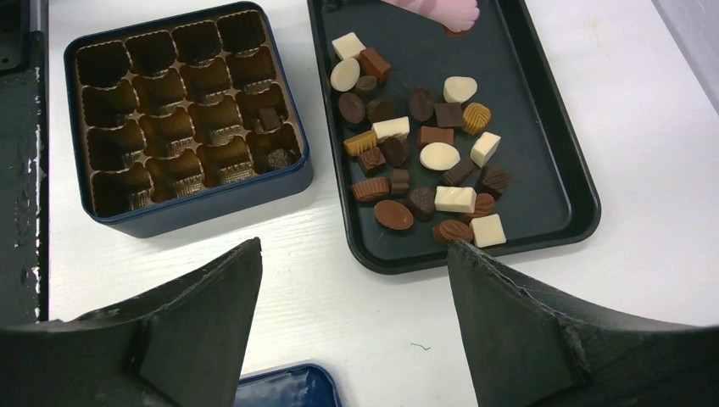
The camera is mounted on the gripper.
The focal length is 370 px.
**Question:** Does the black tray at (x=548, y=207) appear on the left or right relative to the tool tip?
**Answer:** Right

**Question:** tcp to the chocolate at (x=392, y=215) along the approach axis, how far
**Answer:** 12.2 centimetres

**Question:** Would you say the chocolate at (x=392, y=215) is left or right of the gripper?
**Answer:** Right

